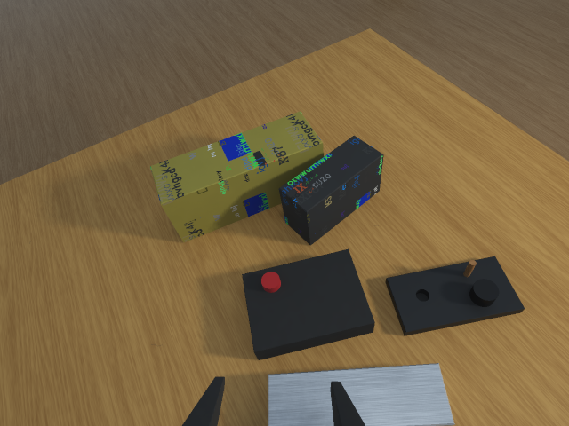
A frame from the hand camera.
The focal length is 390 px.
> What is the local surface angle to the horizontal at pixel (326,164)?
0 deg
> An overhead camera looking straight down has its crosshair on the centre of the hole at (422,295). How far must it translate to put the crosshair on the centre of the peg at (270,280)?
0.12 m
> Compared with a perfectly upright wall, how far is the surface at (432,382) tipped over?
90 deg
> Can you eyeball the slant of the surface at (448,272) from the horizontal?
0 deg
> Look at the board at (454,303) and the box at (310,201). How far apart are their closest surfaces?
0.07 m
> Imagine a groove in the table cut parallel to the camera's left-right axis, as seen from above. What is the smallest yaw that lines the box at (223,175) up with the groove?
23 deg
